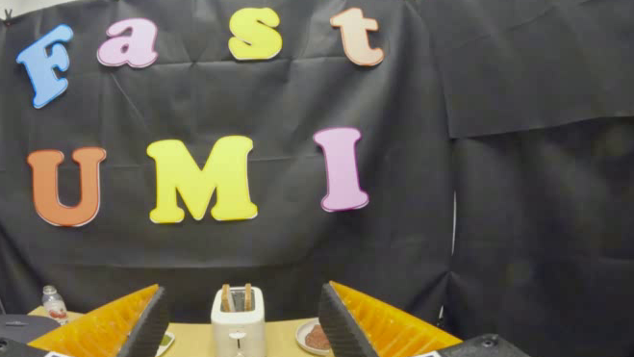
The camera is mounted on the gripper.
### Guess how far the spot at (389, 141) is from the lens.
111.9 centimetres.

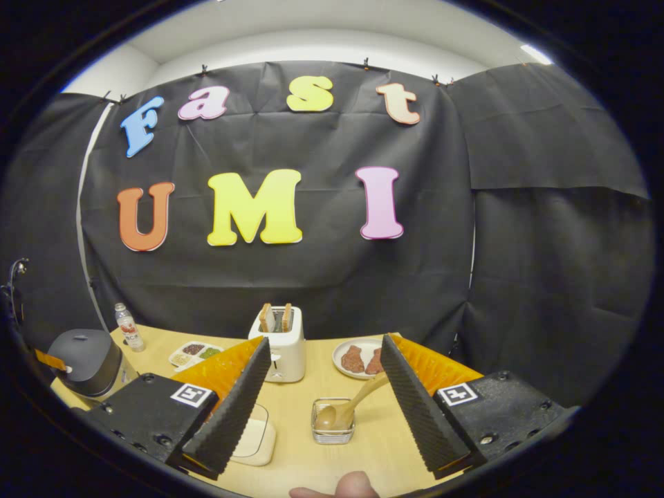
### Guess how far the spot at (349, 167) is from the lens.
80.4 centimetres.

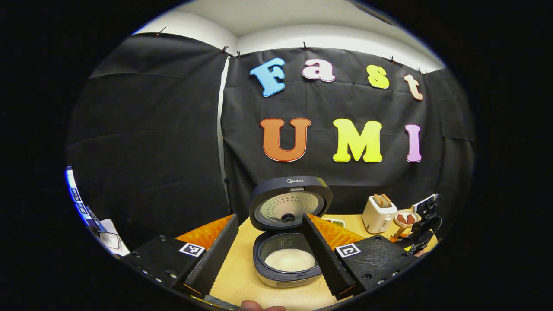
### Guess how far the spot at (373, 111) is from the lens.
68.1 centimetres.

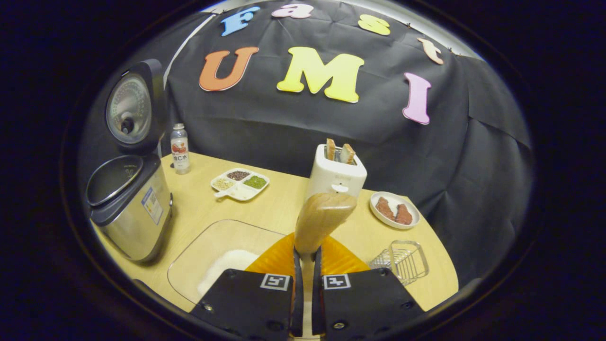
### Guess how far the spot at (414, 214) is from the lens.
40.8 centimetres.

